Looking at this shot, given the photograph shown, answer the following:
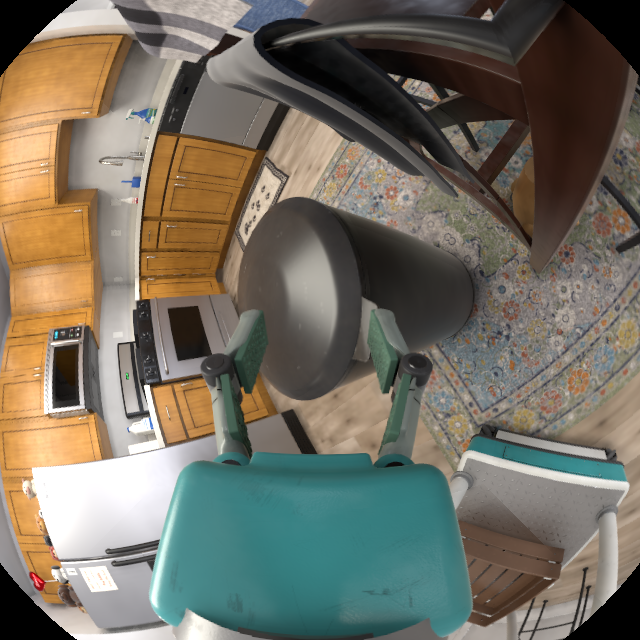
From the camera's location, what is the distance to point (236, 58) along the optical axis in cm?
9.4

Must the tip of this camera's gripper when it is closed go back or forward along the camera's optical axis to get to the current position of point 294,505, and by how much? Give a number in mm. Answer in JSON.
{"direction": "back", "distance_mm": 95}

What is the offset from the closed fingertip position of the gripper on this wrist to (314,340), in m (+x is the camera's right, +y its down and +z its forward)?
(-0.005, 0.016, 0.171)

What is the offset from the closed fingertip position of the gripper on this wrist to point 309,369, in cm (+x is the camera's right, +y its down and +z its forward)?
(-1.3, 5.7, 18.8)

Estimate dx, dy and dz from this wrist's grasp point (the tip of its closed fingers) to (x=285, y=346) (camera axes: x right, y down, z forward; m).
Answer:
(-0.048, 0.028, 0.210)

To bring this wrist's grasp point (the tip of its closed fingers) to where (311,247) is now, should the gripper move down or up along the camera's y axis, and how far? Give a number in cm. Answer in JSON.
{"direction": "up", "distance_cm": 10.1}

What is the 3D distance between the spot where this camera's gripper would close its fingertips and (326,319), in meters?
0.15

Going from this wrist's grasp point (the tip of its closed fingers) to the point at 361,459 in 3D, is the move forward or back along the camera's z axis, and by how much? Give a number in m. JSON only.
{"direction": "back", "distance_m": 0.081}

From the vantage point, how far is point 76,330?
4.215 ft

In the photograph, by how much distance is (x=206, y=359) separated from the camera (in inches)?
3.95

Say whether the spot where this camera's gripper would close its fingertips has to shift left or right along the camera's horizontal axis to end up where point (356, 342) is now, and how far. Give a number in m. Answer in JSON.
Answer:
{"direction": "right", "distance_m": 0.045}

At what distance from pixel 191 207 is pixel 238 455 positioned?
2004 millimetres

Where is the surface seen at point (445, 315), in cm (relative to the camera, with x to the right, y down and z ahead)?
(28.2, -1.0, 49.5)

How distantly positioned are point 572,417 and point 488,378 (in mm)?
356

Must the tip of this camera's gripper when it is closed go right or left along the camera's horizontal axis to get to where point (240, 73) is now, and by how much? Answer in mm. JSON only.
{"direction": "left", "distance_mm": 65}

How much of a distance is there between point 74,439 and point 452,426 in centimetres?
225.4

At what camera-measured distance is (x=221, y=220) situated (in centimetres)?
181.9

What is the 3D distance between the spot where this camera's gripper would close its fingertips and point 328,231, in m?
0.19

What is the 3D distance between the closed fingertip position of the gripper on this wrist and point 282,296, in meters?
0.21

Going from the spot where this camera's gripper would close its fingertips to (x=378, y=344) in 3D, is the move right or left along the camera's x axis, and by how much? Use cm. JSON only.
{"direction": "right", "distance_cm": 3.2}
